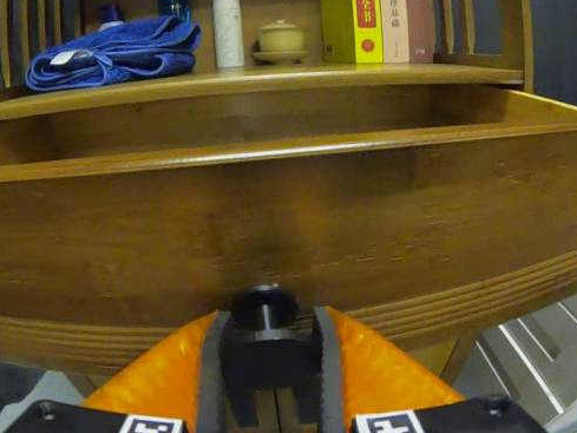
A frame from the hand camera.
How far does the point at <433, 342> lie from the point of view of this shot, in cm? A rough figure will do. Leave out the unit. 19
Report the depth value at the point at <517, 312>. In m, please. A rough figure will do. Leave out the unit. 0.19
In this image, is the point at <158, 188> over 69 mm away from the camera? yes
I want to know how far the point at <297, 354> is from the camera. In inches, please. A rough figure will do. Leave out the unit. 5
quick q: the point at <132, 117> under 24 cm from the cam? no
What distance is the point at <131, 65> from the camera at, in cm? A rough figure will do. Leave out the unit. 35
